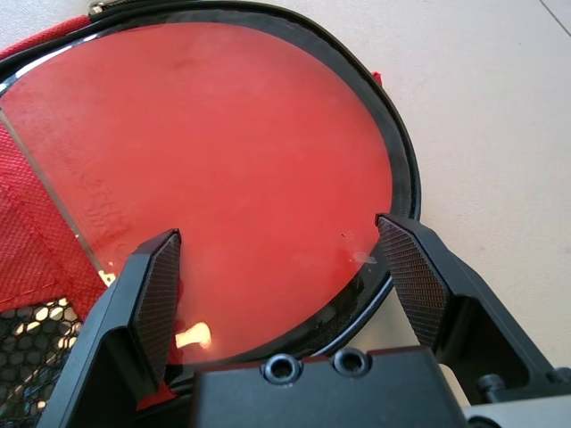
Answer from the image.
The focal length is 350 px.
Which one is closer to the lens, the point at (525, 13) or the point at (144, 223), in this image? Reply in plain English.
In the depth comparison of the point at (525, 13) and the point at (144, 223), the closer one is the point at (144, 223).
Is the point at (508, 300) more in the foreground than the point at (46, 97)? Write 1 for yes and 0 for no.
0
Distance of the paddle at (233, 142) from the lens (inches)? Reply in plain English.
From the viewpoint of this photo, the paddle at (233, 142) is 5.5 in away.
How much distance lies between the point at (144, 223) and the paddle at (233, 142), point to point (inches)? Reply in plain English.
The distance separating the point at (144, 223) and the paddle at (233, 142) is roughly 1.8 in.
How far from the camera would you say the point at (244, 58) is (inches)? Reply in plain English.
From the lens, the point at (244, 58) is about 6.2 in away.
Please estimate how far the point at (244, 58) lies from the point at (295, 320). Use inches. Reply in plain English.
The point at (295, 320) lies at a distance from the point at (244, 58) of about 4.5 in.
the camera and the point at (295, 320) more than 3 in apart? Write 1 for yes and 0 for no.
1
